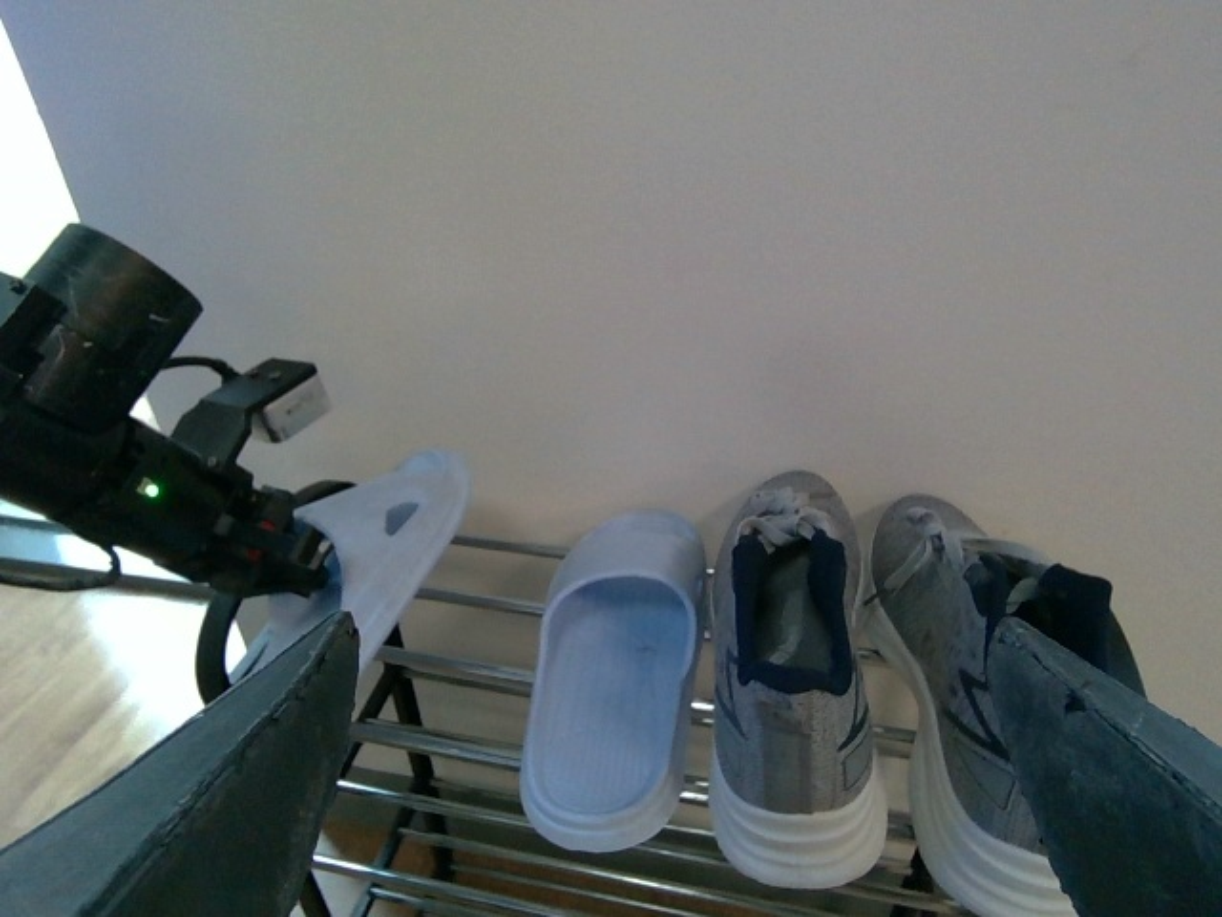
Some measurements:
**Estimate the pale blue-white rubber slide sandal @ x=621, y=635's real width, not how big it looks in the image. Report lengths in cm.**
A gripper closing on the pale blue-white rubber slide sandal @ x=621, y=635 needs an opening of about 8.9 centimeters.

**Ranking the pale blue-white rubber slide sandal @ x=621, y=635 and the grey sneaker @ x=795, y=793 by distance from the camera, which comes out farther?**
In terms of distance to the camera, between the pale blue-white rubber slide sandal @ x=621, y=635 and the grey sneaker @ x=795, y=793 the larger belongs to the pale blue-white rubber slide sandal.

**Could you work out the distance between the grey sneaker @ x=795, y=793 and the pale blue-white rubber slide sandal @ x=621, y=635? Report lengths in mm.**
The distance separating the grey sneaker @ x=795, y=793 and the pale blue-white rubber slide sandal @ x=621, y=635 is roughly 168 millimeters.

